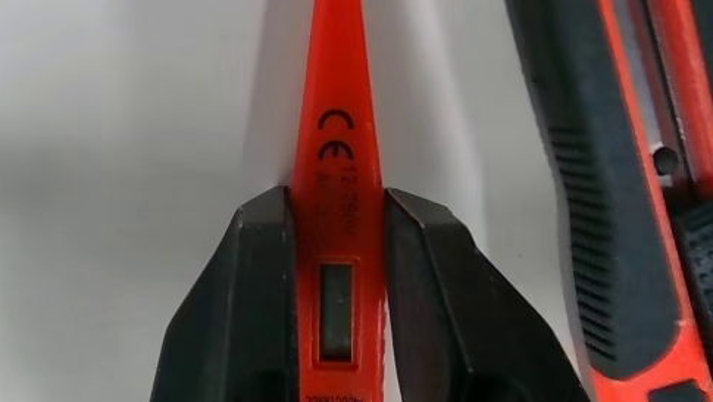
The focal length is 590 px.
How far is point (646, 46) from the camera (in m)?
0.093
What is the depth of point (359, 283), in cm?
9.7
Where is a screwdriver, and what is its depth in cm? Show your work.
Pixel: (337, 198)
Edges: (294, 170), (378, 169)
Size in pixels = √((378 − 294)² + (170 − 169)²) = 84 px
Real size ≈ 1.4 cm
Distance from the camera = focal length × real size / size in pixels = 590 × 1.4 / 84 = 9.8 cm
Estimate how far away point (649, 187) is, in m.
0.093
